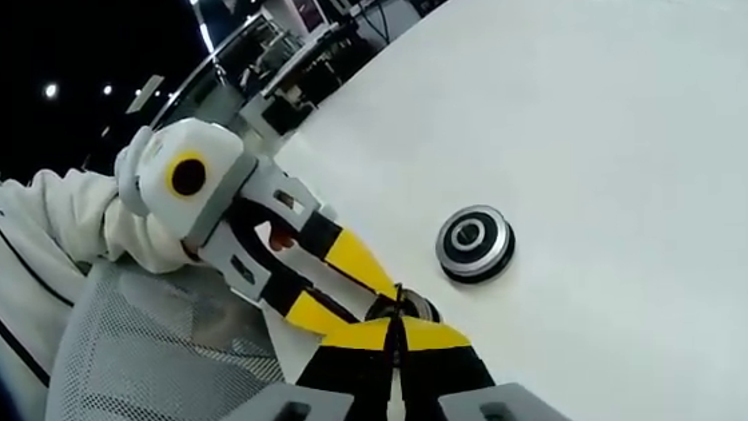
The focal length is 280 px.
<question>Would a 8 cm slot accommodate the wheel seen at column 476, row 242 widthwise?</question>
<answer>Yes</answer>
